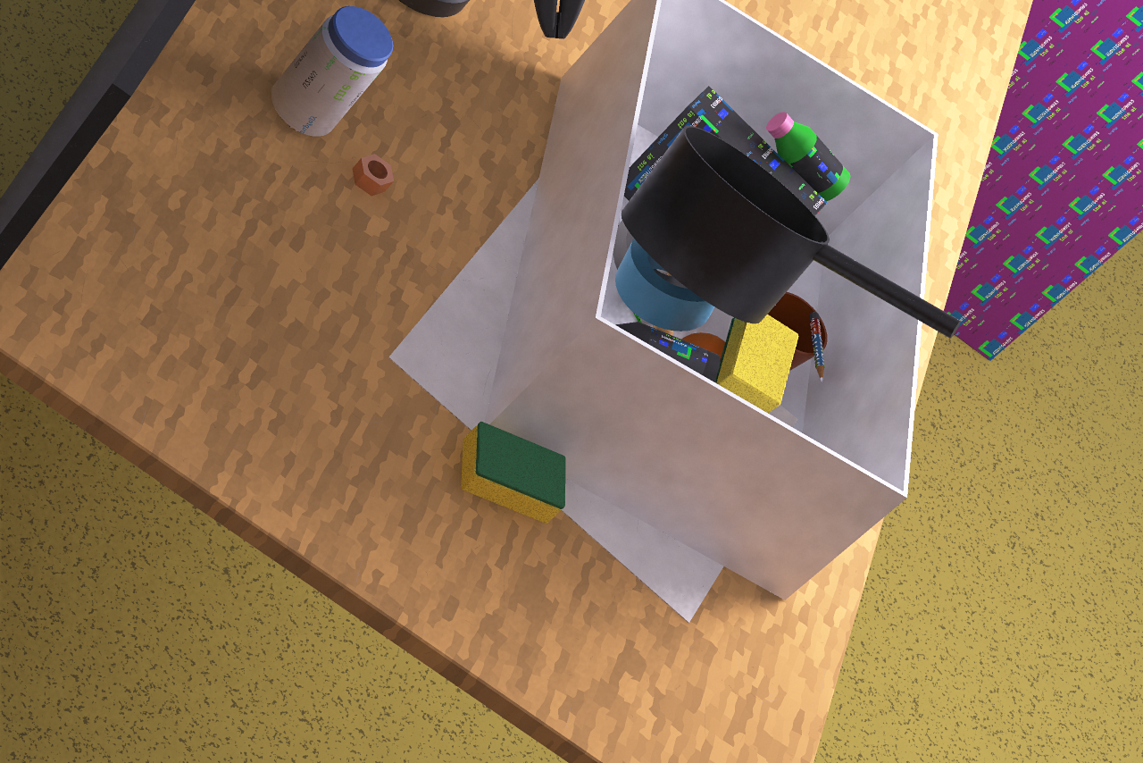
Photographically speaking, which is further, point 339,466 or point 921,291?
point 921,291

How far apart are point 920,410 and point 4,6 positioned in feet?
5.69

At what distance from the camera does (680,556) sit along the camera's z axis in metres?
3.34

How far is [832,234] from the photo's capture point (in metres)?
3.80

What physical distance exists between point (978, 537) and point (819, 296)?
1.58 m

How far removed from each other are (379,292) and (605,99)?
14.84 inches

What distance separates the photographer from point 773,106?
3.68m

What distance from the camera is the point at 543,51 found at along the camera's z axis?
12.165 feet

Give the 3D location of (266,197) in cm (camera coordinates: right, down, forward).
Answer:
(-32.7, -19.8, 329.3)

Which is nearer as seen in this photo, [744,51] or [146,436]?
[146,436]

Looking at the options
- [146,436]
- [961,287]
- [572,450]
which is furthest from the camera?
[961,287]

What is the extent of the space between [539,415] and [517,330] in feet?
0.45

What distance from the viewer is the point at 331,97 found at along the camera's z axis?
3.33 m

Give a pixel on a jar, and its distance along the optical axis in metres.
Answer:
(332, 71), 3.305 metres

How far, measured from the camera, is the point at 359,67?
10.830 ft

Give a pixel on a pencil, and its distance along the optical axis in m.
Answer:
[817, 344], 3.537 m

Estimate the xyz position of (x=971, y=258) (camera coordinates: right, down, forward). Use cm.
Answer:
(70.0, -21.5, 538.6)

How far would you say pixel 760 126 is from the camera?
3.70 m

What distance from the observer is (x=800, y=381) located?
142.66 inches
